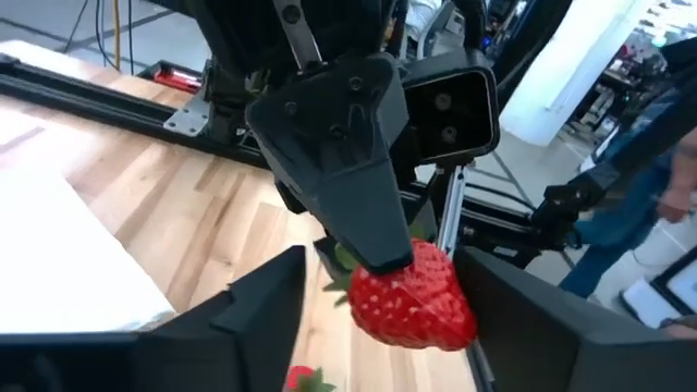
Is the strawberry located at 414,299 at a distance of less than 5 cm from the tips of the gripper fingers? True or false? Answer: True.
